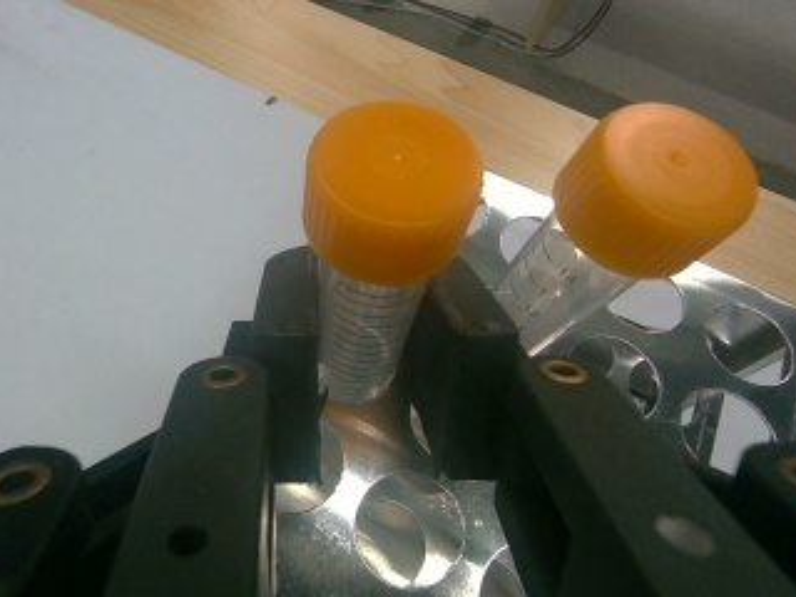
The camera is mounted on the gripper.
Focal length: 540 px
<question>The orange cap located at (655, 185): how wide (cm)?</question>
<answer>2.2 cm</answer>
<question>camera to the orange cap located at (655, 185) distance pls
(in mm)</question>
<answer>62 mm</answer>
